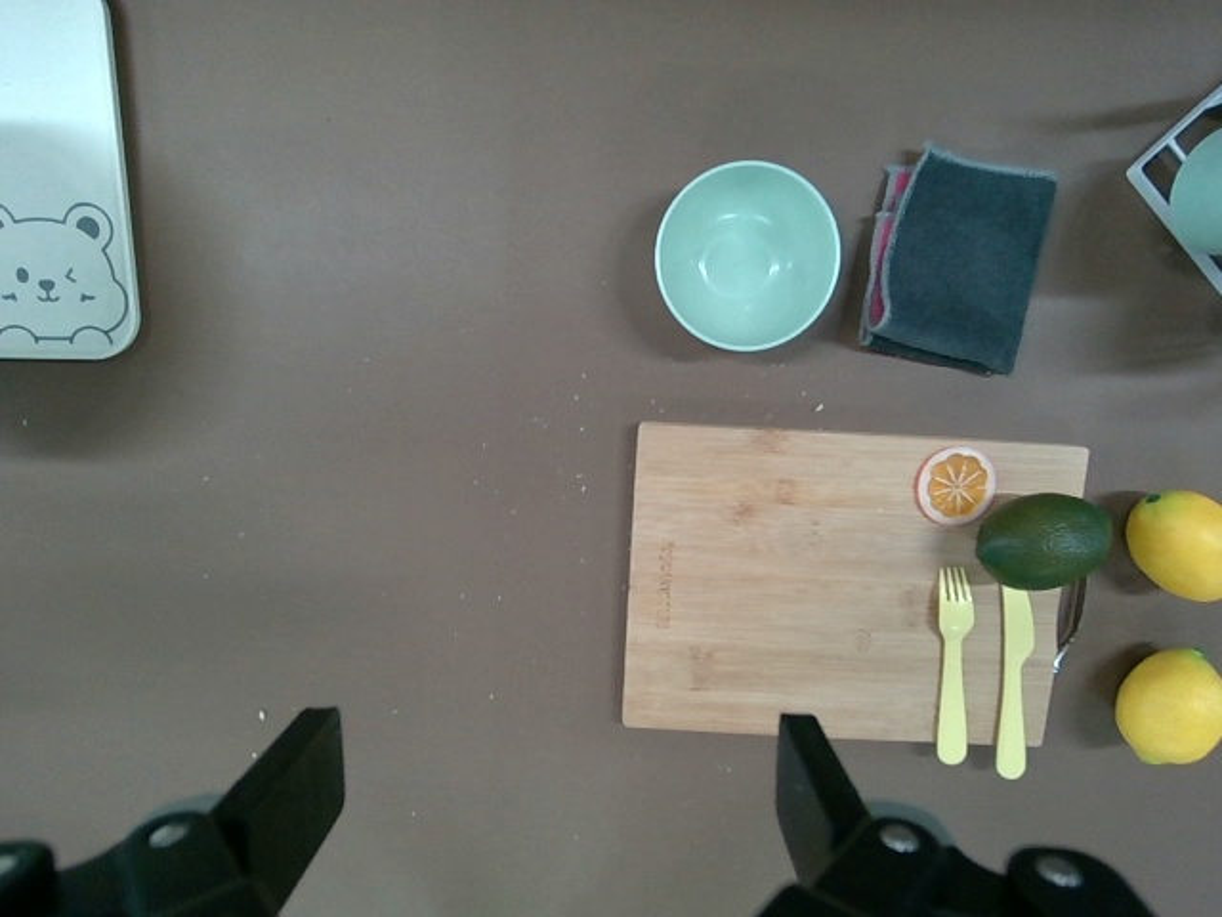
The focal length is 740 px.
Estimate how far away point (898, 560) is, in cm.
54.6
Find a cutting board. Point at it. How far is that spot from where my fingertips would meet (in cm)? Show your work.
Where the fingertips would meet: at (567, 730), depth ≈ 16.4 cm
Cutting board: at (787, 553), depth ≈ 54.8 cm
Ahead = object depth − fingertip depth = 54.8 − 16.4 = 38.4 cm
Right of the fingertips ≈ 13.8 cm
Down from the fingertips ≈ 0.8 cm
Straight-line distance = √(ahead² + right² + down²) = √(38.4² + 13.8² + 0.8²) = 40.8 cm
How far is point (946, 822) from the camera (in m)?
0.594
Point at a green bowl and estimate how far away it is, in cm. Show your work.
Location: (749, 239)
Edges: (747, 161), (747, 350)
Apparent size = 350 − 161 = 189 px
Real size ≈ 12.0 cm
Distance from the camera = focal length × real size / apparent size = 740 × 12.0 / 189 = 47.0 cm
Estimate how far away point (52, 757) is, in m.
0.601
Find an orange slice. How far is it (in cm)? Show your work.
Location: (957, 482)
Edges: (917, 485), (995, 485)
Apparent size = 995 − 917 = 78 px
Real size ≈ 5.6 cm
Distance from the camera = focal length × real size / apparent size = 740 × 5.6 / 78 = 53.1 cm
